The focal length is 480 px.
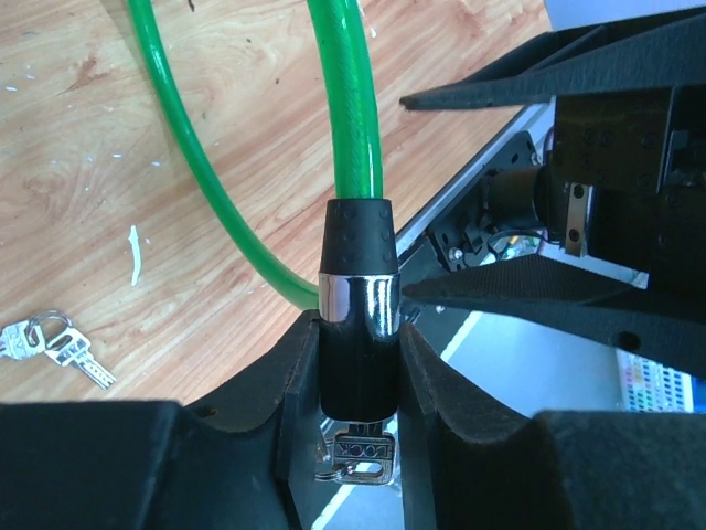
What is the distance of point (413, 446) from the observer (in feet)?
0.30

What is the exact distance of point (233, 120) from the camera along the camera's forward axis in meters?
0.31

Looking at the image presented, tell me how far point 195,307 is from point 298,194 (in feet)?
0.35

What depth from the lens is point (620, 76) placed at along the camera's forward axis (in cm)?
13.9

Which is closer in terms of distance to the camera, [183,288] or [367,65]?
[367,65]

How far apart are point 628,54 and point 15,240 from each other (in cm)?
27.4

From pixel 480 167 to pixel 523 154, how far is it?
75 mm

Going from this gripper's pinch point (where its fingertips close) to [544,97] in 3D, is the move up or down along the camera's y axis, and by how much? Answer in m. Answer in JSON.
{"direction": "up", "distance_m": 0.072}

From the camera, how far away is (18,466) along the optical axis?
3.2 centimetres

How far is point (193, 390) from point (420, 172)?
26.1 cm

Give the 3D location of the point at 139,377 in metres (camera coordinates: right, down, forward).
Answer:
(-0.124, 0.065, 0.278)

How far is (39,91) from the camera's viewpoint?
244 millimetres

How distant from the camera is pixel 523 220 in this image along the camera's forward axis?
0.44m

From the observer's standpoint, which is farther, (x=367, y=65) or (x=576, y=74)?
(x=576, y=74)

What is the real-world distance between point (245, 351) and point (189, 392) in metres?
0.04

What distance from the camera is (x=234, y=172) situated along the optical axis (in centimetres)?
31.4

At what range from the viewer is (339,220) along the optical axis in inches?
4.71

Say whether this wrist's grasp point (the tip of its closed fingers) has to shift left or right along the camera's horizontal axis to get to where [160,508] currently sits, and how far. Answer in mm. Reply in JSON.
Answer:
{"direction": "left", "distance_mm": 18}

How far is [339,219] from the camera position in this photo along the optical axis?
12.0 cm

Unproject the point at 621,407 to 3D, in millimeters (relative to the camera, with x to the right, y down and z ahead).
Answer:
(417, 221, 722)

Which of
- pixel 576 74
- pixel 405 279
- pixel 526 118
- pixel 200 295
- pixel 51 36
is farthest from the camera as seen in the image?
pixel 526 118

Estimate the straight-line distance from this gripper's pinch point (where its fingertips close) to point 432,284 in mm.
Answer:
49

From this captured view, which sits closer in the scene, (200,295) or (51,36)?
(51,36)

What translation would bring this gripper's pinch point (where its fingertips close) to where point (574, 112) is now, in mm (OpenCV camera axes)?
(89, -83, 45)

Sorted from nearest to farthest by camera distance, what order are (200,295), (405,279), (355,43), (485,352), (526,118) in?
(355,43) < (200,295) < (405,279) < (485,352) < (526,118)

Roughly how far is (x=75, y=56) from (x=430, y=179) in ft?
0.94

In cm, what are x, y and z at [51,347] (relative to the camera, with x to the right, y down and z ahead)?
(-15.6, 4.3, 24.7)
